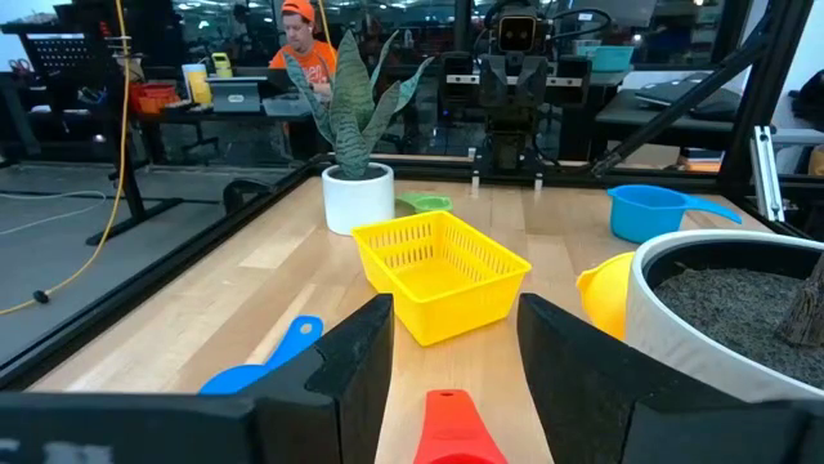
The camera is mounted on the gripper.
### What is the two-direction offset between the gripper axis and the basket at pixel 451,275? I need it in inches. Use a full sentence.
To line the gripper up with the basket at pixel 451,275 in its own frame, it should move 1.1 in right and 5.4 in down.

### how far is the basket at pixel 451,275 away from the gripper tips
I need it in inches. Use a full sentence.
From the fingertips, the distance to the basket at pixel 451,275 comes to 13.5 in.

